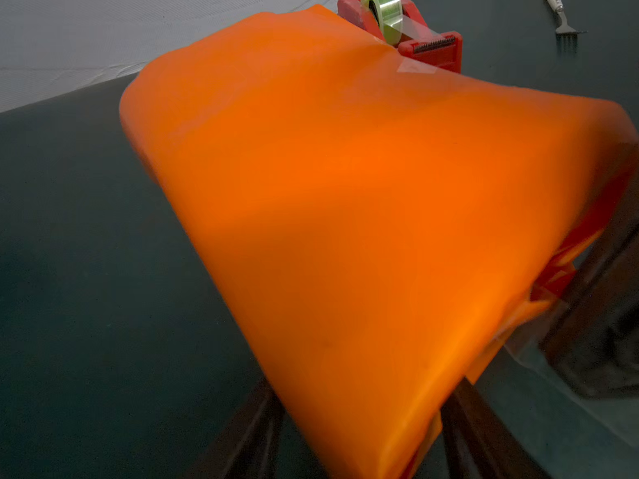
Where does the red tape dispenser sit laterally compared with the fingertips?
right: 17 millimeters
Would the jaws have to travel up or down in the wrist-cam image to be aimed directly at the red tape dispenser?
up
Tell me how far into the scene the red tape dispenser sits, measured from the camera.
around 224 millimeters
